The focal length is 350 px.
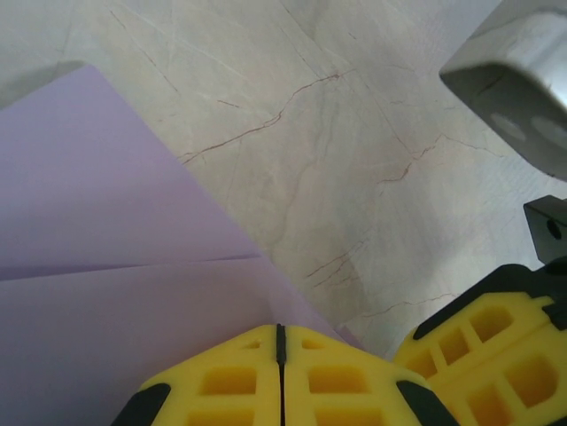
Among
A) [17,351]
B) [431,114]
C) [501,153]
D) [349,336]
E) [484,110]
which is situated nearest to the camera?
[17,351]

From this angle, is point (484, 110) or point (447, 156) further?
point (447, 156)

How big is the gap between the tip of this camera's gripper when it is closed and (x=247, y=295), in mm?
16

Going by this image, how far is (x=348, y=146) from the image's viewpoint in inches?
5.15

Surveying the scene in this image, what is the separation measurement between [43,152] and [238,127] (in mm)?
49

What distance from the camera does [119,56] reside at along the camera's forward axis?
8.0 cm

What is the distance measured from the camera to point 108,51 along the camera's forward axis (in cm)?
7.9

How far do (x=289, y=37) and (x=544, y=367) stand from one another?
0.377ft

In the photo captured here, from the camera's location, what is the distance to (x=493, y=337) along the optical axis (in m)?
0.087

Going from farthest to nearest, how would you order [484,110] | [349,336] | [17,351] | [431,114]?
[431,114], [349,336], [484,110], [17,351]

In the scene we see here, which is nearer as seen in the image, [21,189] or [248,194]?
[21,189]

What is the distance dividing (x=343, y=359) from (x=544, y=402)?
40 mm

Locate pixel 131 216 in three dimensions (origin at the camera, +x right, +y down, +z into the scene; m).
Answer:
(-0.033, 0.001, 0.078)

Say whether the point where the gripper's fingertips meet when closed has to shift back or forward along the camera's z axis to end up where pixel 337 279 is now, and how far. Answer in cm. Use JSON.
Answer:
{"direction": "forward", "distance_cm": 2.7}

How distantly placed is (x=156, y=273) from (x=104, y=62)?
1.94 inches

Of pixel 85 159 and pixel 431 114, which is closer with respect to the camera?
pixel 85 159

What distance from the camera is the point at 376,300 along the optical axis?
0.434ft

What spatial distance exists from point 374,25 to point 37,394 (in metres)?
0.169

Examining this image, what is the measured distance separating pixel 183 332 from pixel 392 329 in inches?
3.46

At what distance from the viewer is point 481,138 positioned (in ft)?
0.712

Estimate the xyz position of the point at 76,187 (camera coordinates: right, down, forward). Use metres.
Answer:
(-0.042, -0.005, 0.072)

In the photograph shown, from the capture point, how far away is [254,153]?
102 mm

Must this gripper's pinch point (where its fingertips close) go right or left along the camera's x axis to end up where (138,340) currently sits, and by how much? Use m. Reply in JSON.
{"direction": "left", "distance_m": 0.032}

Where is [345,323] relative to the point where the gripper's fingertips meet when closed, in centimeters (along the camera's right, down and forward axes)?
(2.2, 0.2, 2.7)

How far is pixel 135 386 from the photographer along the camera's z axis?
0.075 metres

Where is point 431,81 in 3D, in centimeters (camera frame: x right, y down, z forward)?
(8.1, -7.0, 18.1)

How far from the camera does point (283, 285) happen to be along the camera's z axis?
0.103 metres
